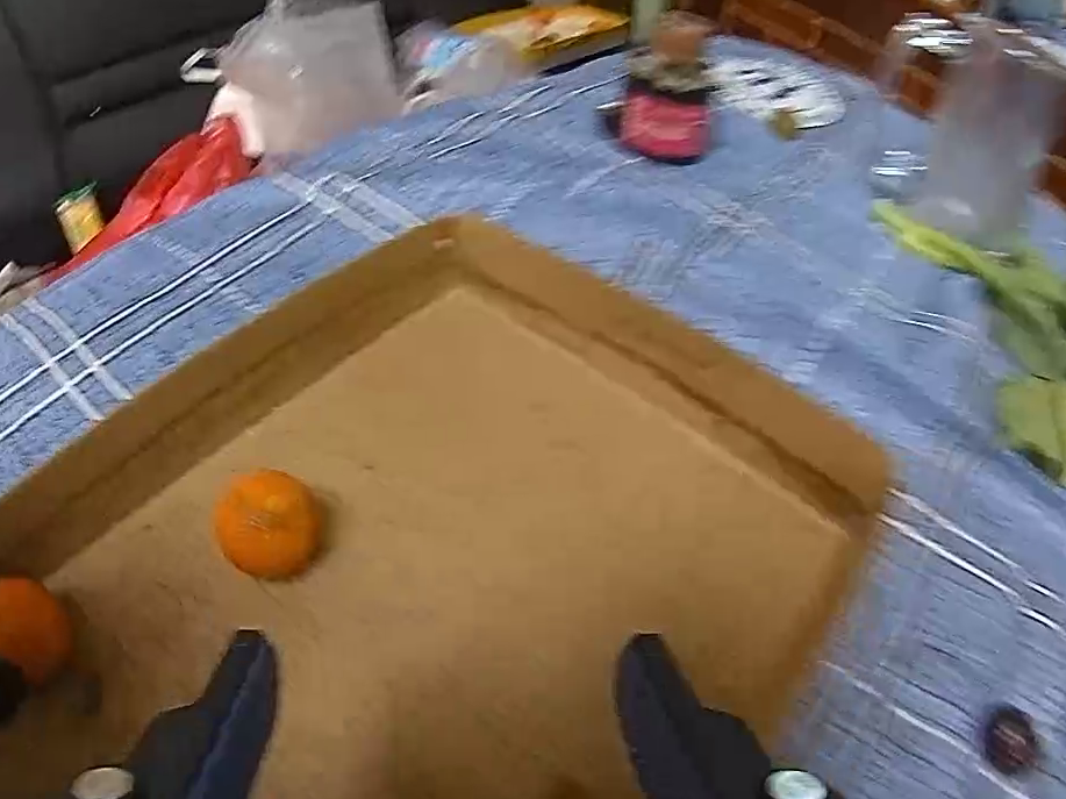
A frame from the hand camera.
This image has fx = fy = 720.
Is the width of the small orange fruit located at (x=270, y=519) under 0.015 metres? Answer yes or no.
no
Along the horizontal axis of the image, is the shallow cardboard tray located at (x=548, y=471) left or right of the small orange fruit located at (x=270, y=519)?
right
